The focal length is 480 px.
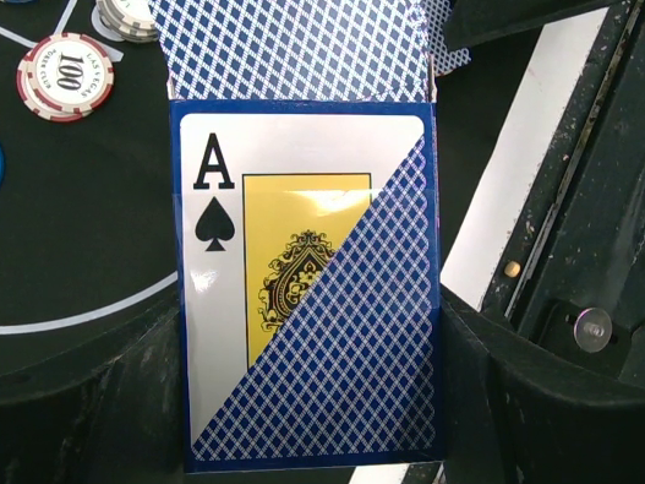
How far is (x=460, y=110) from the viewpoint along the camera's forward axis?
29.3 cm

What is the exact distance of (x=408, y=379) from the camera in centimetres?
11.7

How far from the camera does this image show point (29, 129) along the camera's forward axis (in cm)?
24.9

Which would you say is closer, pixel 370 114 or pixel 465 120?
pixel 370 114

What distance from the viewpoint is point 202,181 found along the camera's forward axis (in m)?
0.113

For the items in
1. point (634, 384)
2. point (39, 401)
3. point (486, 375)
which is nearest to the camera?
point (39, 401)

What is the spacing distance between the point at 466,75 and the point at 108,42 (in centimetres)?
20.7

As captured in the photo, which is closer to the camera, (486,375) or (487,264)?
(486,375)

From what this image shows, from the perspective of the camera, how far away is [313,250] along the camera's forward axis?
4.53 inches

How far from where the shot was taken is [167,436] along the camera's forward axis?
0.107m

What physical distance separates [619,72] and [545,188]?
9.9 centimetres

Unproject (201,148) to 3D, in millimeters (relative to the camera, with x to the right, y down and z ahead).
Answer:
(-28, -22, 113)

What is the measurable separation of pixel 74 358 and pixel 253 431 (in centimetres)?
4.9

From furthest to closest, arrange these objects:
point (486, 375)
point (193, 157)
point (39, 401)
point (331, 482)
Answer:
1. point (331, 482)
2. point (193, 157)
3. point (486, 375)
4. point (39, 401)

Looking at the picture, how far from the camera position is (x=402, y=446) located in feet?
0.386

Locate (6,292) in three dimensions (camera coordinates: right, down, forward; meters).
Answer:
(-0.163, 0.026, 0.251)

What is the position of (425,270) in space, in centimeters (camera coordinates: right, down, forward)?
(2.5, 0.7, 11.7)

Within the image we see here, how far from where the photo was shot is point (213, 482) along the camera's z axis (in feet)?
0.908

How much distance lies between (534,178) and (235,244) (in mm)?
253

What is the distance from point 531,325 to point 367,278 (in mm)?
239

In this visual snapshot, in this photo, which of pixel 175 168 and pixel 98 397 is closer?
pixel 98 397

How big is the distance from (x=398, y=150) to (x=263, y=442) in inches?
3.09

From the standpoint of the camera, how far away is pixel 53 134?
0.251 m
